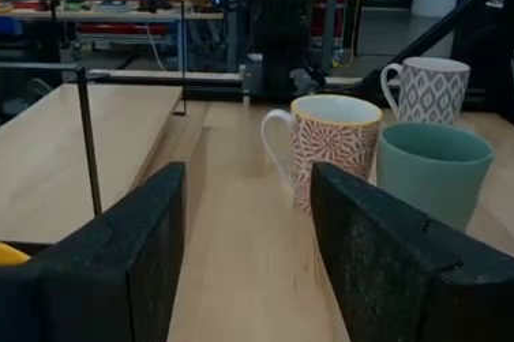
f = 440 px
Question: Suppose a toss meant for the patterned mug at (x=323, y=127) hit the teal-green mug at (x=432, y=175) instead. Did it go wide to the left or right of the target, as seen by the camera?
Answer: right

Question: Would packing the teal-green mug at (x=432, y=175) away shrink the tally of items left of the gripper in the camera's view?
Answer: no

